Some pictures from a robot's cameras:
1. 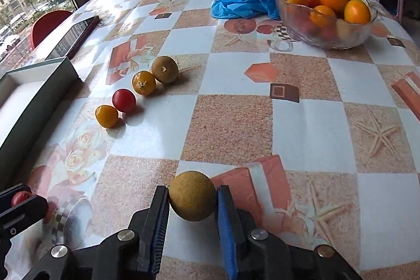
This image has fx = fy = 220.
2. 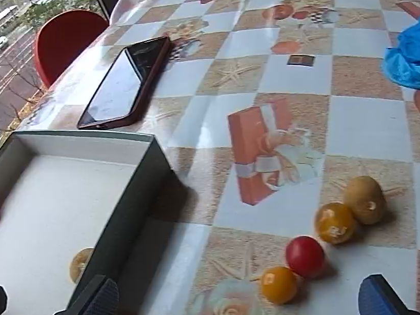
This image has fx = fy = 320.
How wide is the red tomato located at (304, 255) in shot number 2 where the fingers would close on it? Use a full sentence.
The width across the red tomato located at (304, 255) in shot number 2 works out to 0.021 meters.

